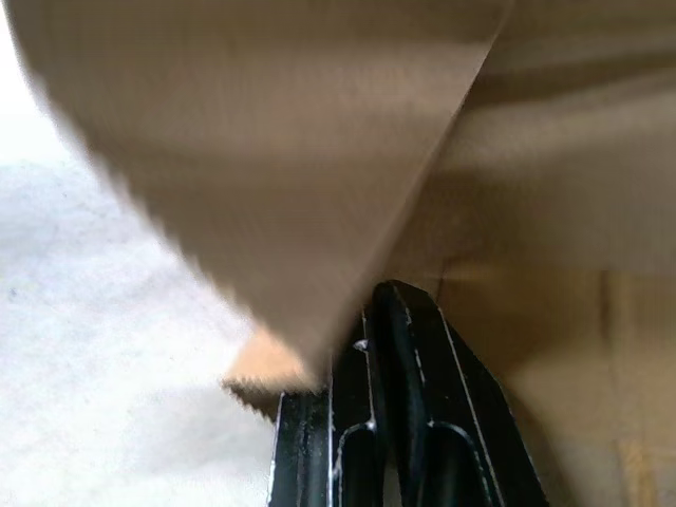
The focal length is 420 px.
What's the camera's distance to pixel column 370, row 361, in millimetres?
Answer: 69 millimetres
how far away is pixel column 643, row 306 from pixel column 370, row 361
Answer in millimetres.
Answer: 72 millimetres
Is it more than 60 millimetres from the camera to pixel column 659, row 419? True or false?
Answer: true
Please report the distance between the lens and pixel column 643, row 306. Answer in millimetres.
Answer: 96 millimetres
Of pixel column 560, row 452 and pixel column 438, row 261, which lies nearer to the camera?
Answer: pixel column 560, row 452
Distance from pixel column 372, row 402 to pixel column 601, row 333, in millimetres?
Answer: 64 millimetres
